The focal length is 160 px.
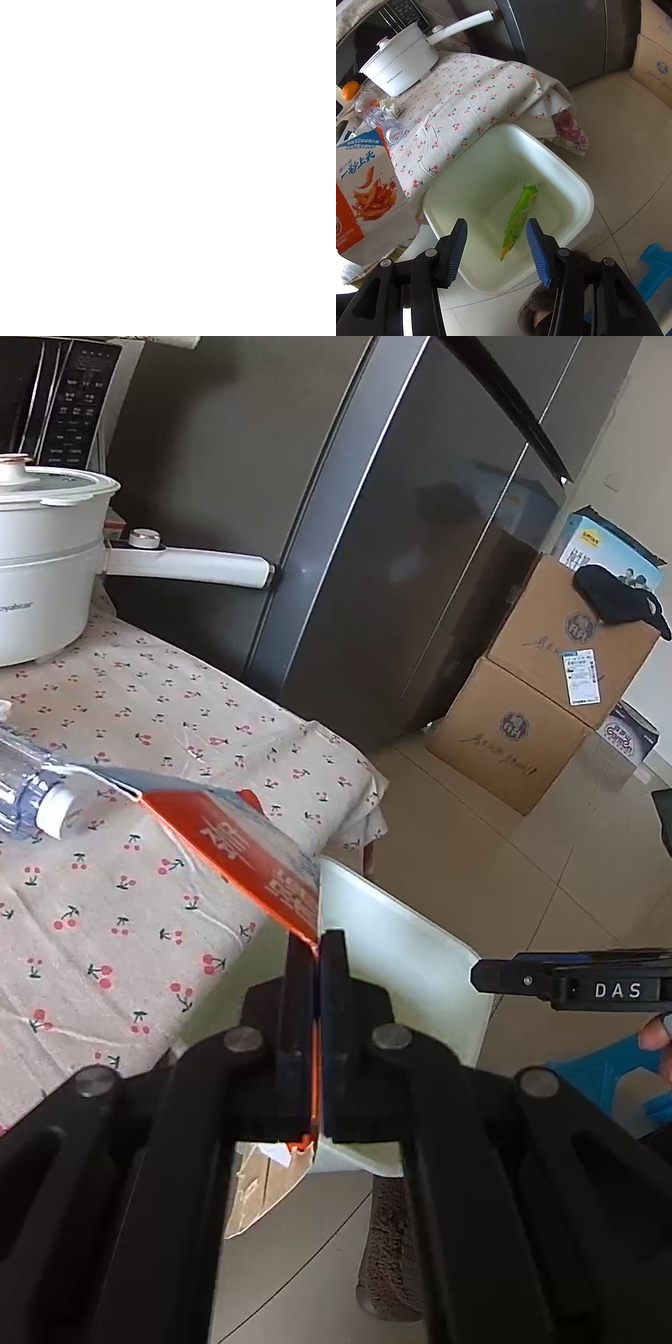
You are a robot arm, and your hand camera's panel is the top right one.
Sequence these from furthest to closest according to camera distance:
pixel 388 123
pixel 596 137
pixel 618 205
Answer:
1. pixel 596 137
2. pixel 618 205
3. pixel 388 123

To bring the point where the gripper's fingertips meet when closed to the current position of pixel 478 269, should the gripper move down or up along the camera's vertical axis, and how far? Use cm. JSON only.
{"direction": "down", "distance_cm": 11.7}

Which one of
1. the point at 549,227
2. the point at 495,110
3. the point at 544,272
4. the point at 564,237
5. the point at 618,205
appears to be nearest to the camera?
the point at 544,272

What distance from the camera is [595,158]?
46.0 cm

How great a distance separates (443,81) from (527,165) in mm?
284

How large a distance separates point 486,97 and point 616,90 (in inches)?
26.78

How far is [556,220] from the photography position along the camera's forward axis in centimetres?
33.8

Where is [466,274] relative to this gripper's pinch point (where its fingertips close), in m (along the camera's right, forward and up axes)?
(-0.048, 0.064, -0.107)

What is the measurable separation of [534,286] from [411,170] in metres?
0.438

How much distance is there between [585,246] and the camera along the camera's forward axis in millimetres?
370

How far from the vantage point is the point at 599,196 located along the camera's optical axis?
412 mm

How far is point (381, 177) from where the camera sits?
0.139 m

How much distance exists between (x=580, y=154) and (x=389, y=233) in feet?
1.555

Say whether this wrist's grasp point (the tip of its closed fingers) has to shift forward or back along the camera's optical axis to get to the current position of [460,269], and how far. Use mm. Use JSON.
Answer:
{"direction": "forward", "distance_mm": 66}

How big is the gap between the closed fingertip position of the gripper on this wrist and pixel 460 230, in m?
0.041

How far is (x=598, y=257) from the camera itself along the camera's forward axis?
0.346 meters

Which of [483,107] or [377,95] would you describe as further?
[377,95]

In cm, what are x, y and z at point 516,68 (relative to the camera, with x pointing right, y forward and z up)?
(2.5, 25.6, 18.6)

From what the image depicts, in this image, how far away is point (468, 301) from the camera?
381 millimetres

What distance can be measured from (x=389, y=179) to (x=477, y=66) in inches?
11.76

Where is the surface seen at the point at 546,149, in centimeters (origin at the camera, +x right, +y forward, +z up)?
(6.4, 23.4, 2.9)

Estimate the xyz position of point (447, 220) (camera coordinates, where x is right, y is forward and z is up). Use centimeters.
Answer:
(-10.4, 27.0, -9.6)

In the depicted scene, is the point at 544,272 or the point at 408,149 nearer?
the point at 544,272

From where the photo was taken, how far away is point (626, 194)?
0.388 metres

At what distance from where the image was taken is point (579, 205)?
221 millimetres

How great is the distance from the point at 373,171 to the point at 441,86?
27.1cm

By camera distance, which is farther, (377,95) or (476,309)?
(377,95)
